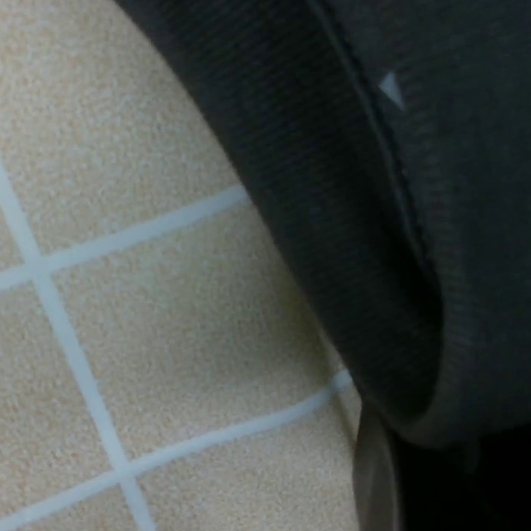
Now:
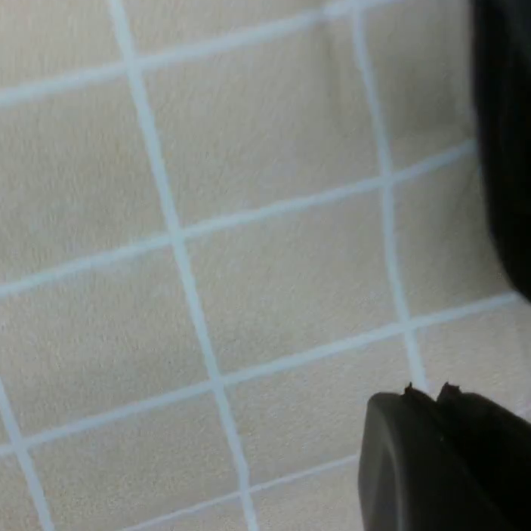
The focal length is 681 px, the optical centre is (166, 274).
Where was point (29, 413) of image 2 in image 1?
out of view
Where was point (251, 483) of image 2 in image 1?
out of view
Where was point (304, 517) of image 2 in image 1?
out of view
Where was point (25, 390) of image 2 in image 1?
out of view
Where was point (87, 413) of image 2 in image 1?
out of view
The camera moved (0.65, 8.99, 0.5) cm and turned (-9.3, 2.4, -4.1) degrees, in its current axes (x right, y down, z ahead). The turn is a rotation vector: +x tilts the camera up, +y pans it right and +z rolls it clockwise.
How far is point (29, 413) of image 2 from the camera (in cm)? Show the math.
Same point in image 1: out of view, so can't triangulate
Depth by eye ≈ 16.2 cm
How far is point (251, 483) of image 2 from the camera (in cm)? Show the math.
Same point in image 1: out of view, so can't triangulate
Depth by eye ≈ 18.7 cm
